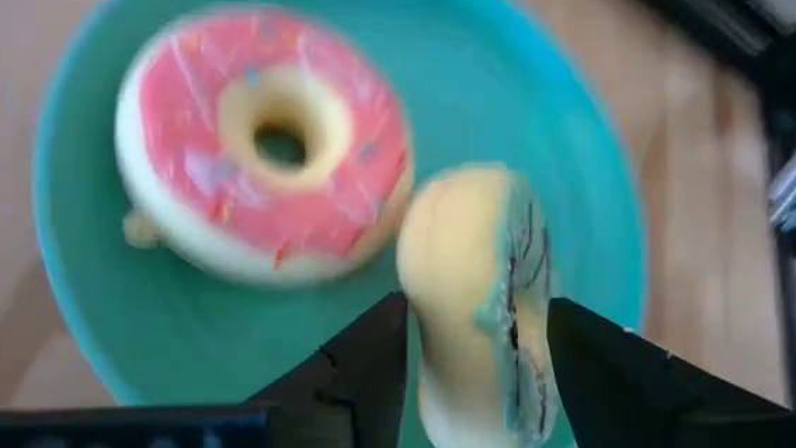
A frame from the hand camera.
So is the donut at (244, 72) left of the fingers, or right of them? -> Left.
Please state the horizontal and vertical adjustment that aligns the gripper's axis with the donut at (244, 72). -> Left by 6.5 cm, up by 5.5 cm.
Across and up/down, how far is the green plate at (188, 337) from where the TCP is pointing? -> Left by 7.7 cm, down by 1.0 cm.
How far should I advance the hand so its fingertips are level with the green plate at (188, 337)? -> 0.5 cm.
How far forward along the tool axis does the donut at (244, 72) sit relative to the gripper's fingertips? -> 3.7 cm.
